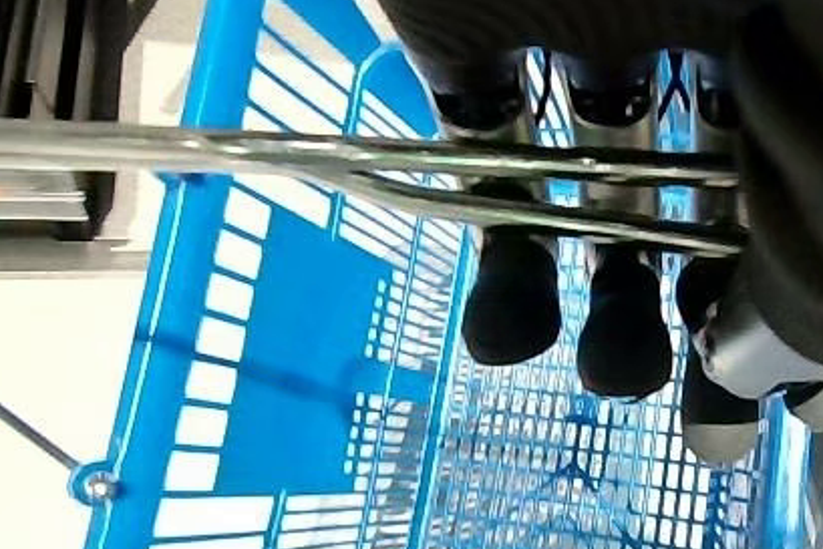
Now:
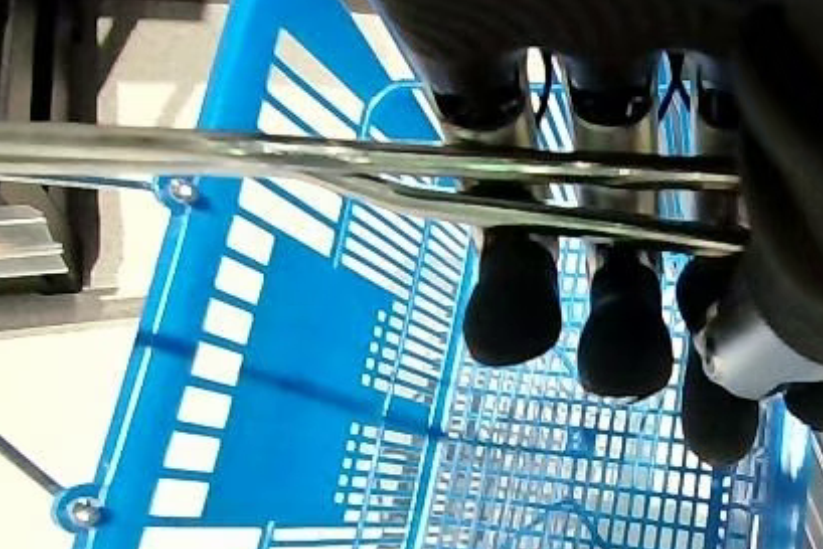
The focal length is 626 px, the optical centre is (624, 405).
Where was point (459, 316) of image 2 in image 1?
[459, 298]
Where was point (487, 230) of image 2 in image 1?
on the gripper
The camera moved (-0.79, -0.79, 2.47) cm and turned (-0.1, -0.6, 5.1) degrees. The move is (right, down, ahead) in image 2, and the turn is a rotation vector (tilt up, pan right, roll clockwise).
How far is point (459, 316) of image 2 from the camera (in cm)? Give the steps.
In image 1: (459, 298)
Lens distortion: small
Without the rotation = (459, 298) rotated by (0.1, 0.6, -5.1) degrees = (457, 312)
Parallax in y = 312 - 316 = -4 px, too small to triangulate
Depth by eye ≈ 45.5 cm
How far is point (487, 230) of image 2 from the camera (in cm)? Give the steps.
In image 1: it moves with the camera, so can't triangulate
Depth by eye ≈ 12.7 cm
